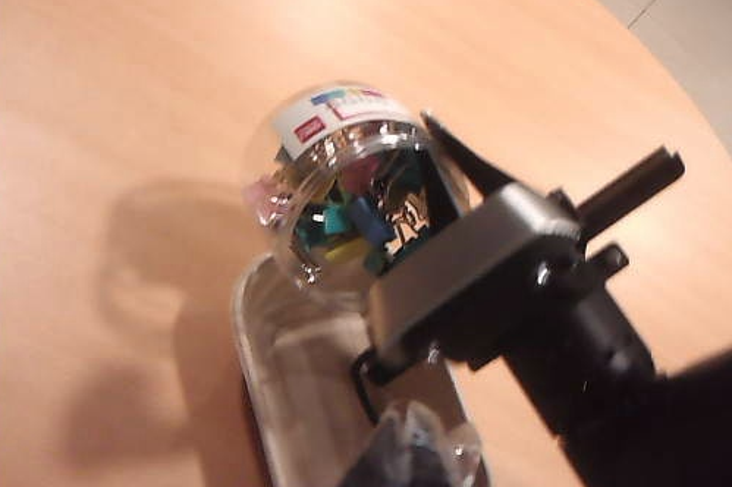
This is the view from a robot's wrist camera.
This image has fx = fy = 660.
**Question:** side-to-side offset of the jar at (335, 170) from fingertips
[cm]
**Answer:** left 5.1 centimetres

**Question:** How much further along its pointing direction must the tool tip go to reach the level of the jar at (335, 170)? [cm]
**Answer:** approx. 19.6 centimetres

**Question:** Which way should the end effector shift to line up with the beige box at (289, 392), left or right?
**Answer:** left

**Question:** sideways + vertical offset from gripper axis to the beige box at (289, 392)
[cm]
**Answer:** left 9.4 centimetres, down 21.9 centimetres

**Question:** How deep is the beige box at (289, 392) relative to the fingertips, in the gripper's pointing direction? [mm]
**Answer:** approx. 211 millimetres

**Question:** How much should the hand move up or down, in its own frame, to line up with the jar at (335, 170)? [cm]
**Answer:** down 6.5 centimetres

